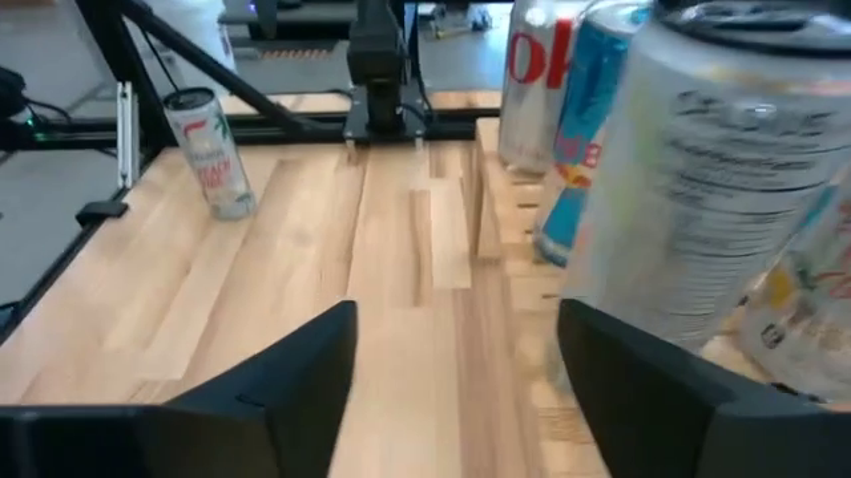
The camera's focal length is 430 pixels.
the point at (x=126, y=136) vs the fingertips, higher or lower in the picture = higher
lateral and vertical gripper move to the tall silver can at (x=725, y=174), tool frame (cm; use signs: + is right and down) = [6.5, -3.4]
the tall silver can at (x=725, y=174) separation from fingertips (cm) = 7.4
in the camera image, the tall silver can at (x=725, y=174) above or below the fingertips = above
